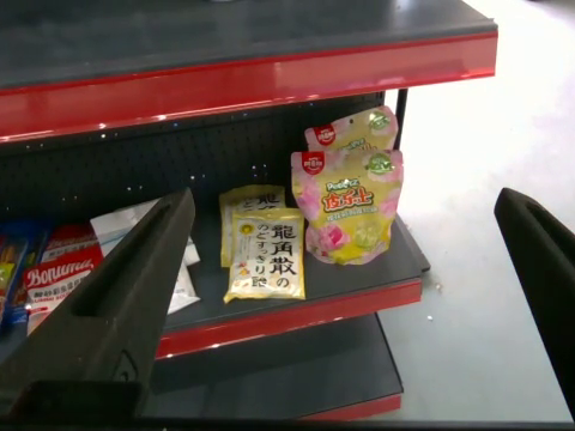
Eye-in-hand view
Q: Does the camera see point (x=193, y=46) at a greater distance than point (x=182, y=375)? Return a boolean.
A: false
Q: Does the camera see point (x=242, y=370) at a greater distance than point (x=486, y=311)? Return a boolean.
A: false
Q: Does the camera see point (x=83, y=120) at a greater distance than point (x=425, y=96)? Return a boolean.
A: false
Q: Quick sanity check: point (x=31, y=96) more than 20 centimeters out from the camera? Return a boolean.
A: true
